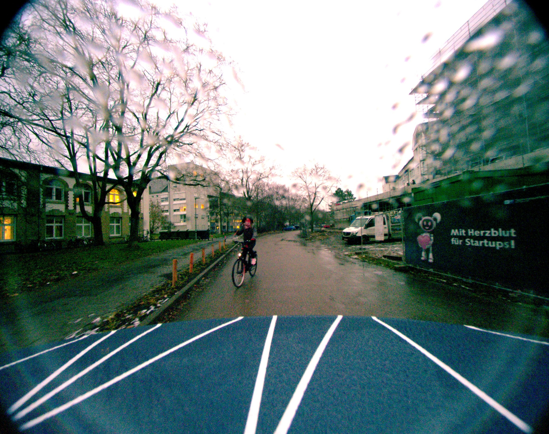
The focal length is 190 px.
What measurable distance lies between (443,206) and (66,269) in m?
13.9

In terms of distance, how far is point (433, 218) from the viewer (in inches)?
199

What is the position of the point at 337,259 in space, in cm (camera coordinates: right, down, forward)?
(309, 200, 958)

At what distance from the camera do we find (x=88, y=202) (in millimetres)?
21000

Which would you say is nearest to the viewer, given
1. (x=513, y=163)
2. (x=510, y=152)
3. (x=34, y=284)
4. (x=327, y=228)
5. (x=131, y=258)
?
(x=34, y=284)

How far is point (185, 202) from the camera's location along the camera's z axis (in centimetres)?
5353

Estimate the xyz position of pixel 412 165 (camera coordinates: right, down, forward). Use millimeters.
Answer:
(41339, -16119, 58384)

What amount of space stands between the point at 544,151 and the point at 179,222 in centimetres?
6216

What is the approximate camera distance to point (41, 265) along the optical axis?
8.81 meters

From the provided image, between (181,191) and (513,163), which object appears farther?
(181,191)

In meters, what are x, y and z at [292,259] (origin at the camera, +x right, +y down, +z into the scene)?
(0.84, 2.06, 9.82)

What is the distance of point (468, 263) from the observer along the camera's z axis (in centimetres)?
414

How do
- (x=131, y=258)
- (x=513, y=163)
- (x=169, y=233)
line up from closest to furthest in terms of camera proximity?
(x=131, y=258) → (x=513, y=163) → (x=169, y=233)

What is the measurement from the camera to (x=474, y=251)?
4.01 meters

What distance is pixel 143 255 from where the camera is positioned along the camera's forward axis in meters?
10.8

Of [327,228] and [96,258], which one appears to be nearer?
[96,258]

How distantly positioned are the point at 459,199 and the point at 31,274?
14336 mm

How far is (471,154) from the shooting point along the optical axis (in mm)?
20405

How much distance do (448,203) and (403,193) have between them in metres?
22.8

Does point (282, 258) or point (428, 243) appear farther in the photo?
point (282, 258)

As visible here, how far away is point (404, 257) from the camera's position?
6040 mm

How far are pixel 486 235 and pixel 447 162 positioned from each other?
28458mm

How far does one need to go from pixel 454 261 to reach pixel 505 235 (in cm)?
118
